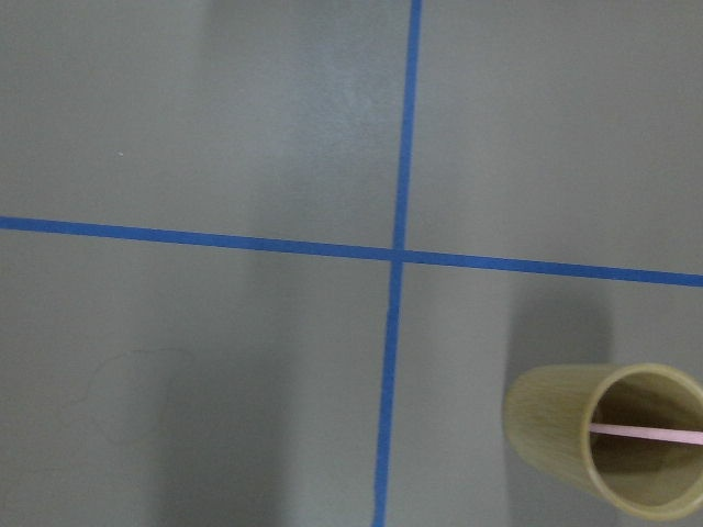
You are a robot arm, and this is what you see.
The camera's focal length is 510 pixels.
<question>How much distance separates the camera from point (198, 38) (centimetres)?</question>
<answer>44.7 cm</answer>
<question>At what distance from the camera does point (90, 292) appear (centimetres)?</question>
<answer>40.2 cm</answer>
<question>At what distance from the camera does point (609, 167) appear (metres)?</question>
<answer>0.441 m</answer>
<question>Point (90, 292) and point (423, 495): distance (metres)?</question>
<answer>0.303 m</answer>
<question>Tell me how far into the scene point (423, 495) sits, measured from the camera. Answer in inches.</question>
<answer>15.2 in</answer>
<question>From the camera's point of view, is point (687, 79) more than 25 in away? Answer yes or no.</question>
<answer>No</answer>
